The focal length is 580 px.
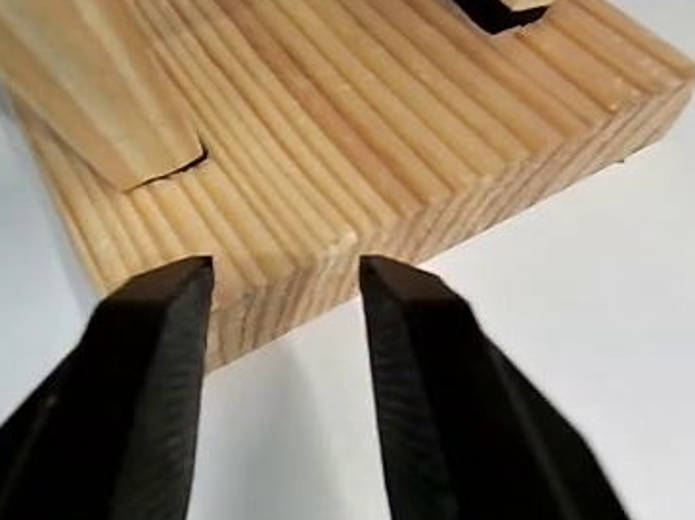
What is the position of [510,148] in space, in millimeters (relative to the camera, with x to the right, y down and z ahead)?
(36, -25, 131)

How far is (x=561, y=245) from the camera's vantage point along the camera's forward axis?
0.450 feet

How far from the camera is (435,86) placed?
13.9cm

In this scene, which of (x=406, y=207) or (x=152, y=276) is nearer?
(x=152, y=276)

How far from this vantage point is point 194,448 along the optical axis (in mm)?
90

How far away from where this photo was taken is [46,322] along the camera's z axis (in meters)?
0.122

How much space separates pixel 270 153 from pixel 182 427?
68mm

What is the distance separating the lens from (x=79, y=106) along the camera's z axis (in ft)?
0.324

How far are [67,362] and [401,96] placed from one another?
0.098 meters

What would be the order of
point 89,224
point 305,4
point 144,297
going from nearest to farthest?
point 144,297 → point 89,224 → point 305,4

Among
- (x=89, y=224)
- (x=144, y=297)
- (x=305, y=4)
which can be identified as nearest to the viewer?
(x=144, y=297)

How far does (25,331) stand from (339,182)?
0.244 feet

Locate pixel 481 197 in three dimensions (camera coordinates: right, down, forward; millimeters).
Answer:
(30, -14, 131)

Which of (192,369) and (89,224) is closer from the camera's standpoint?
(192,369)

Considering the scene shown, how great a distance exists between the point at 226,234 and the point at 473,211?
56 mm

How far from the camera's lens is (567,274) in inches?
5.24

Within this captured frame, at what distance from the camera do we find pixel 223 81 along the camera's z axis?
138mm

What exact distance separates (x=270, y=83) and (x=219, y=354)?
0.066 metres

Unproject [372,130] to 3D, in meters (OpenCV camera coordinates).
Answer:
(0.006, -0.030, 0.132)

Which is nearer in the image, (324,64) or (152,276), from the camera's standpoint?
(152,276)

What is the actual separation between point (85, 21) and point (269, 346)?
2.83 inches

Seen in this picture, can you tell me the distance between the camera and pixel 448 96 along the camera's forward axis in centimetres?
13.8

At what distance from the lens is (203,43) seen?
0.144 meters
